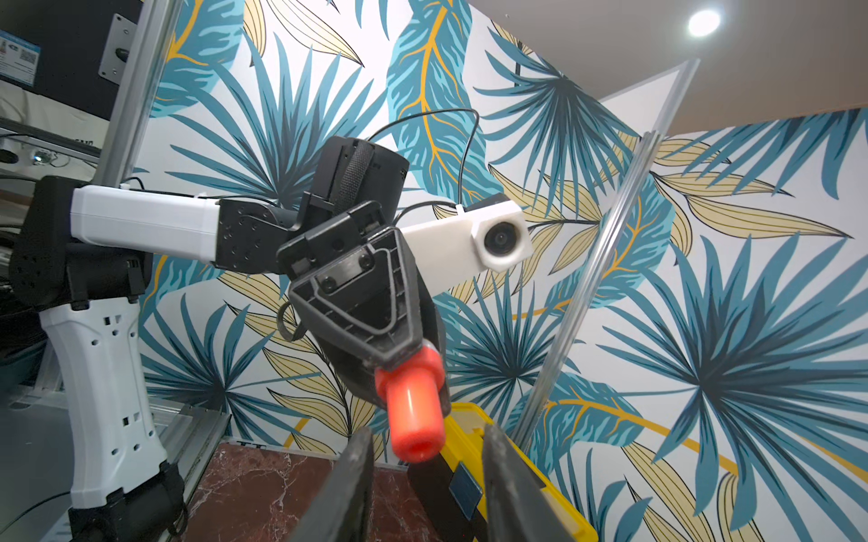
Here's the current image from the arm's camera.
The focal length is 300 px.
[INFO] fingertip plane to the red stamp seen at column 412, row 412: 0.6 cm
